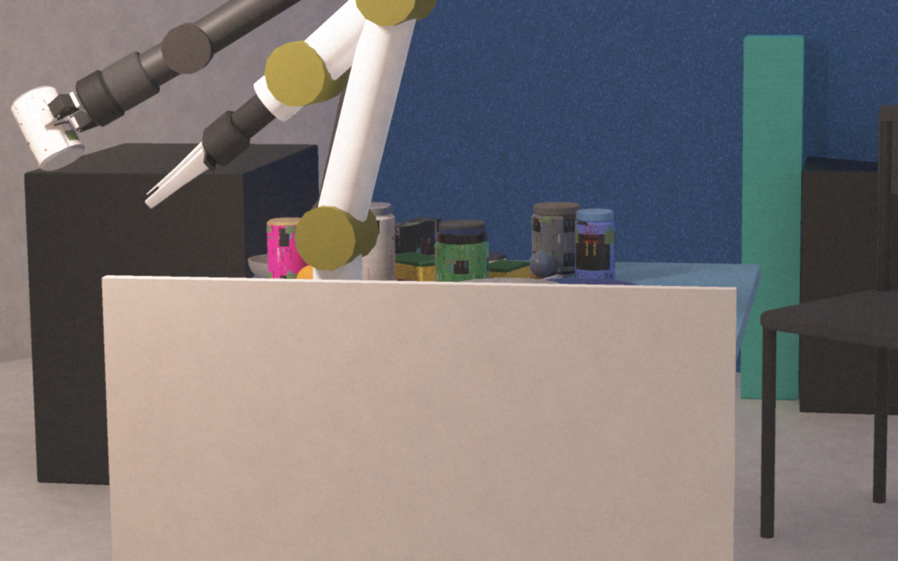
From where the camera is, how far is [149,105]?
655.6cm

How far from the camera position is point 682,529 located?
2903mm

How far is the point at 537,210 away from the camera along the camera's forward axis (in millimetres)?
3674

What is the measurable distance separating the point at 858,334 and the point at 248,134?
5.008 feet

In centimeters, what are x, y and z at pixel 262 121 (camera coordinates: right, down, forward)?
(-26.6, -22.7, 311.3)

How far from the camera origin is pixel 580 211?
11.744 ft

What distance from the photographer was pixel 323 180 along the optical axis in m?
3.30

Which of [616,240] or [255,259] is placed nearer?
[255,259]

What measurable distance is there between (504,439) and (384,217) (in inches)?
26.01

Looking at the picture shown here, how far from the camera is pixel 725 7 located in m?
5.92

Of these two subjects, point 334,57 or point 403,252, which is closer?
point 334,57

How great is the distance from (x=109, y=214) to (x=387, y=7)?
6.378 feet

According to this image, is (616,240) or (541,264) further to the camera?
(616,240)

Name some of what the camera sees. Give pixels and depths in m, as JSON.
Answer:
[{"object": "ball", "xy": [541, 264], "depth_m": 3.627}]

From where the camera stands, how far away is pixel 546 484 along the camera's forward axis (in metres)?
2.93

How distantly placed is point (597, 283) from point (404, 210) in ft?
11.47

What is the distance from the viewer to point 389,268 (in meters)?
3.50

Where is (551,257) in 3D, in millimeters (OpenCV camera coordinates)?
(171, -39, 3640)
